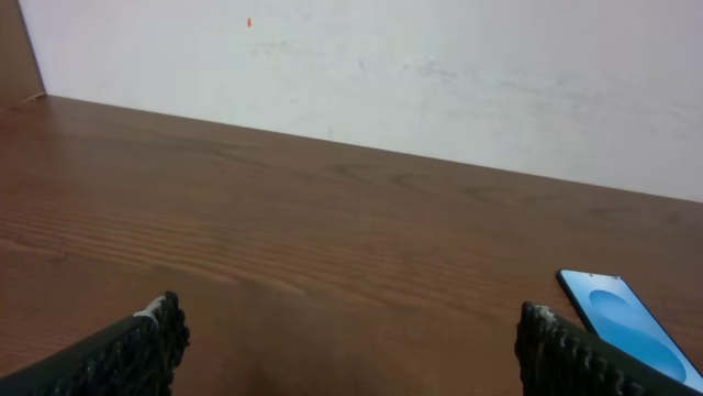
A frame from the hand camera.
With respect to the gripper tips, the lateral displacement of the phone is 0.252m right.
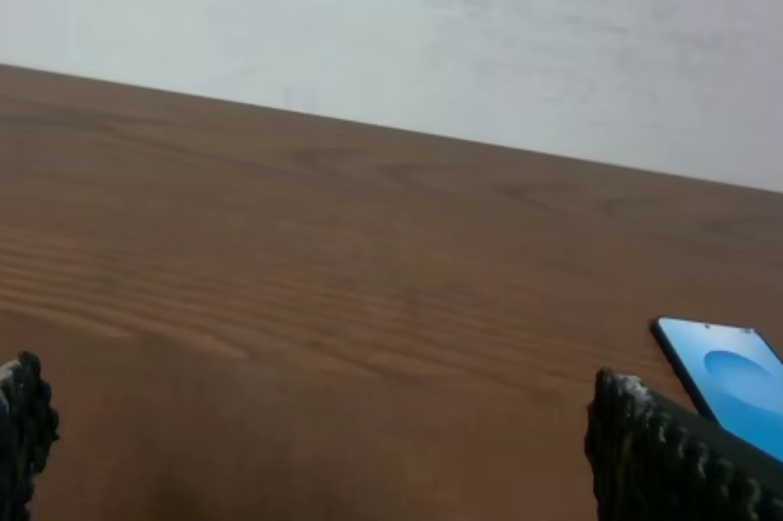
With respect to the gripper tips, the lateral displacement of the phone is 0.252m right.
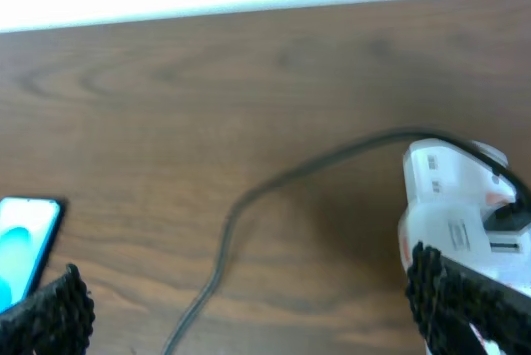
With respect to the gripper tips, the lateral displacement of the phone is 0.206m left.
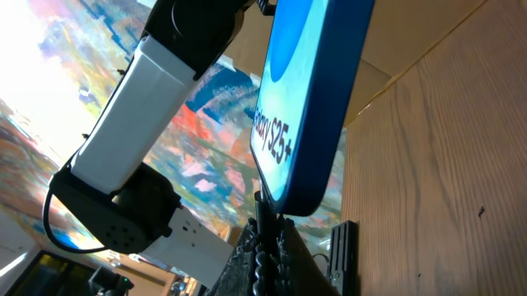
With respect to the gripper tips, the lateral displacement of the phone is 0.011m right.
